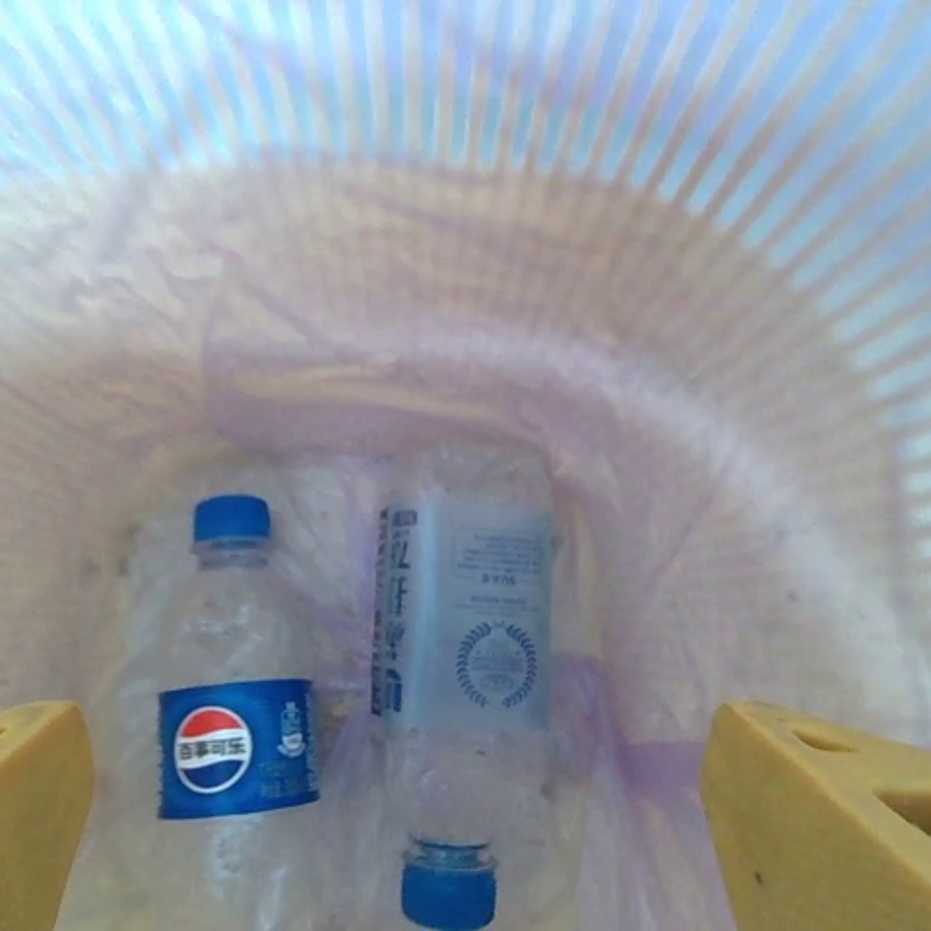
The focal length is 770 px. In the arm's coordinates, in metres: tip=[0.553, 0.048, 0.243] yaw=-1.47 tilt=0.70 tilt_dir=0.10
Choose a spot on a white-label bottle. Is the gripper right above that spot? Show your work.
White-label bottle: at (474, 660)
Where the gripper would land: (400, 675)
Gap right in the image ≈ 0.025 m
Gap up in the image ≈ 0.005 m
Image right, in the arm's axes = (cos(yaw), sin(yaw)) = (cos(-1.47), sin(-1.47)) = (0.101, -0.995)
Image up, in the arm's axes = (-sin(yaw), cos(yaw)) = (0.995, 0.101)
Move = gap right * image right + gap up * image up = 0.025 * (0.101, -0.995) + 0.005 * (0.995, 0.101) = (0.008, -0.024) m
New position = tip + move = (0.553, 0.048) + (0.008, -0.024) = (0.561, 0.024) m
Distance to move = sqrt(0.008^2 + (-0.024)^2) = 0.025 m
Lined up (within 0.02 m)? 0.025 >= 0.02, so no
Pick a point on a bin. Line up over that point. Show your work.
Bin: at (784, 388)
Where the gripper would land: (400, 675)
Gap right in the image ≈ 0.075 m
Gap up in the image ≈ 0.060 m
Image right, in the arm's axes = (cos(yaw), sin(yaw)) = (cos(-1.47), sin(-1.47)) = (0.101, -0.995)
Image up, in the arm's axes = (-sin(yaw), cos(yaw)) = (0.995, 0.101)
Move = gap right * image right + gap up * image up = 0.075 * (0.101, -0.995) + 0.060 * (0.995, 0.101) = (0.067, -0.069) m
New position = tip + move = (0.553, 0.048) + (0.067, -0.069) = (0.620, -0.021) m
Distance to move = sqrt(0.067^2 + (-0.069)^2) = 0.096 m
Already lined up (within 0.02 m)? 0.096 >= 0.02, so no
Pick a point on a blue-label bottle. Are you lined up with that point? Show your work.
Blue-label bottle: at (235, 722)
Where the gripper would land: (400, 675)
Gap right in the image ≈ -0.055 m
Gap up in the image ≈ -0.016 m
Image right, in the arm's axes = (cos(yaw), sin(yaw)) = (cos(-1.47), sin(-1.47)) = (0.101, -0.995)
Image up, in the arm's axes = (-sin(yaw), cos(yaw)) = (0.995, 0.101)
Move = gap right * image right + gap up * image up = -0.055 * (0.101, -0.995) + (-0.016) * (0.995, 0.101) = (-0.021, 0.053) m
New position = tip + move = (0.553, 0.048) + (-0.021, 0.053) = (0.532, 0.101) m
Distance to move = sqrt((-0.021)^2 + 0.053^2) = 0.057 m
Lined up (within 0.02 m)? 0.057 >= 0.02, so no
